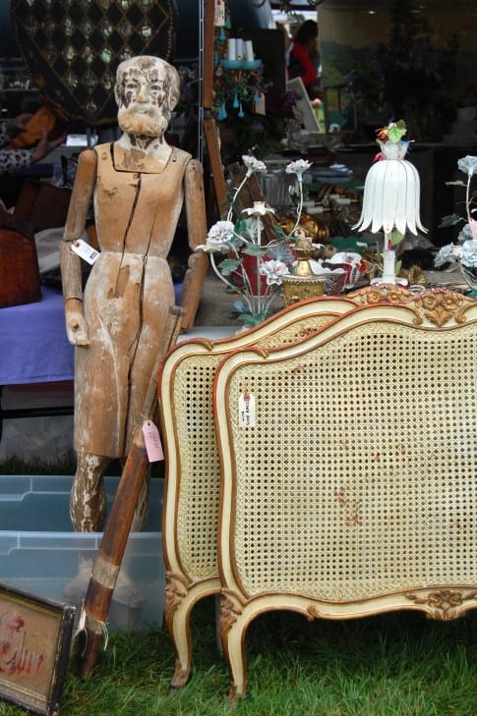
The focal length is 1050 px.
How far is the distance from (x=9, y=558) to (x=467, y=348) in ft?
4.58

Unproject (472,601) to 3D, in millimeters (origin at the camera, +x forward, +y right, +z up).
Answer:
(2572, 573, -597)

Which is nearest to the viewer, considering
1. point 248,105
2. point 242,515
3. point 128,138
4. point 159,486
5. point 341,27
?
point 242,515

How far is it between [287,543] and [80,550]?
2.25ft

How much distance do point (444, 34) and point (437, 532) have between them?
6.64 metres

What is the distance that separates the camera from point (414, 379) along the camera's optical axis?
2518 millimetres

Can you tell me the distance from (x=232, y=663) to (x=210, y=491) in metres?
0.42

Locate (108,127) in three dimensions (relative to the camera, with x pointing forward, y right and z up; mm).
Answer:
(3658, -452, 805)

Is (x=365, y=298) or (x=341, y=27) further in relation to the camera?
(x=341, y=27)

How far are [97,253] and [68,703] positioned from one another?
4.09 feet

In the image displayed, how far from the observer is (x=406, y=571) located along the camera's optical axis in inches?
101

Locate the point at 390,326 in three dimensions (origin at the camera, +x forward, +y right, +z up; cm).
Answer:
(249, 36, 7)

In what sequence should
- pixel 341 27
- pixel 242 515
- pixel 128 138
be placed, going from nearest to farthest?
pixel 242 515
pixel 128 138
pixel 341 27

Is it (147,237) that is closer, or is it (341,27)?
(147,237)

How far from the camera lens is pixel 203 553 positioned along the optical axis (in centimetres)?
265

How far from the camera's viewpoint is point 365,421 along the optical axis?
2527 millimetres

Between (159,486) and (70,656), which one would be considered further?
(159,486)

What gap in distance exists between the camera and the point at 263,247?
2.98 meters

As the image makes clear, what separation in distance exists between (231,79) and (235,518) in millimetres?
2261

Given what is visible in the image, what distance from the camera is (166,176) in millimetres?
2975

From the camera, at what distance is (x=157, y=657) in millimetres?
2879

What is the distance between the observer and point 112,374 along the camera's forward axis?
2967mm

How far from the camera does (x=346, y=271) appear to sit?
330 cm
